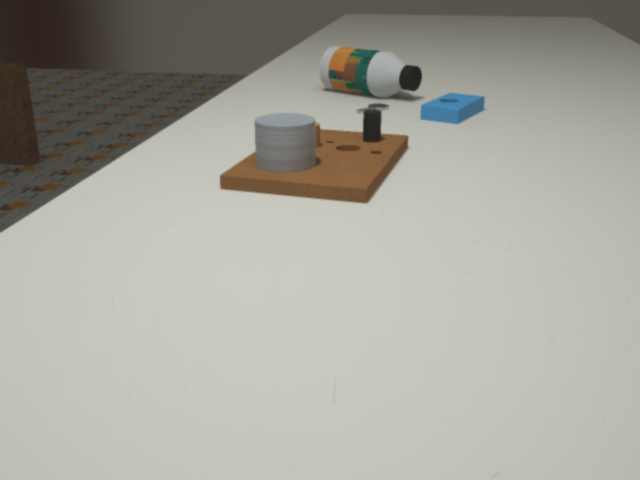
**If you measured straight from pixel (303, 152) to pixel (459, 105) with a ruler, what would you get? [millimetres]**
283

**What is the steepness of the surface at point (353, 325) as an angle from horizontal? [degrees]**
0

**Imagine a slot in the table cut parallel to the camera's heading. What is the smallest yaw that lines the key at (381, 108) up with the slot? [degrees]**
47

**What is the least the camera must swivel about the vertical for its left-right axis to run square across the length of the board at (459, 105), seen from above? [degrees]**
31

